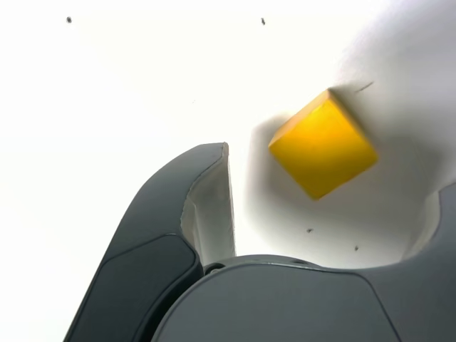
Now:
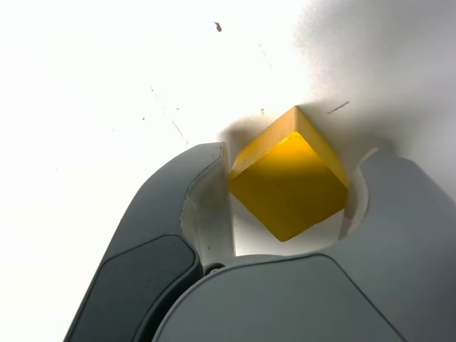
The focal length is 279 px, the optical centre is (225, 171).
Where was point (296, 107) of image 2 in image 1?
[327, 90]
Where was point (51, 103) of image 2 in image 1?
[119, 90]
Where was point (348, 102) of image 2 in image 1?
[373, 82]
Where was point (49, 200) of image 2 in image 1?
[107, 177]
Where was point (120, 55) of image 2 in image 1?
[181, 48]
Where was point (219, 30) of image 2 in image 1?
[264, 25]
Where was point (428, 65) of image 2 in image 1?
[444, 48]
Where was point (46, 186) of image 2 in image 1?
[106, 164]
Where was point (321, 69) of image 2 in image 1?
[349, 54]
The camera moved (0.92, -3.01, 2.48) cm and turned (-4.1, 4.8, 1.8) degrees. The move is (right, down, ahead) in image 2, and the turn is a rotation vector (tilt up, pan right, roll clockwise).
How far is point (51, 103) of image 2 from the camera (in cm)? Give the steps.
In image 1: (119, 90)
Lens distortion: small
With the camera's turn undone = (119, 90) rotated by (4.1, -4.8, -1.8) degrees = (85, 68)
Parallax in y = 68 - 103 = -35 px
Pixels from centre = 68 - 171 = -103 px
Depth = (focal length * move down - pixels from centre * move ahead) / parallax = (279 * (-3.01) - (-103) * 2.48) / (-35) = (-839.79 - (-255.44)) / (-35) = -584.35 / (-35) = 16.7 cm
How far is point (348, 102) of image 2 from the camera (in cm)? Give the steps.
In image 1: (373, 82)
Lens distortion: small
With the camera's turn undone = (373, 82) rotated by (4.1, -4.8, -1.8) degrees = (345, 59)
Parallax in y = 59 - 102 = -43 px
Pixels from centre = 59 - 171 = -112 px
Depth = (focal length * move down - pixels from centre * move ahead) / parallax = (279 * (-3.01) - (-112) * 2.48) / (-43) = (-839.79 - (-277.76)) / (-43) = -562.03 / (-43) = 13.1 cm
